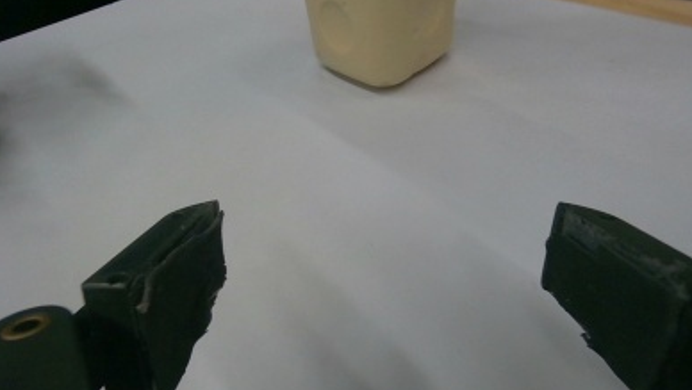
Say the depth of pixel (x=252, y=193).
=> 21.4 cm
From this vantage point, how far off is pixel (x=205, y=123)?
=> 26.6 cm
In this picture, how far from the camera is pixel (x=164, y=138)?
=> 26.1 cm
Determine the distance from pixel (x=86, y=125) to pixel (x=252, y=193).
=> 16.3 cm
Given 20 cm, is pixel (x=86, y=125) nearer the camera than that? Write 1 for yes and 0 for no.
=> 0
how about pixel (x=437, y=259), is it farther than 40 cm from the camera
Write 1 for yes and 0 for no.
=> 0
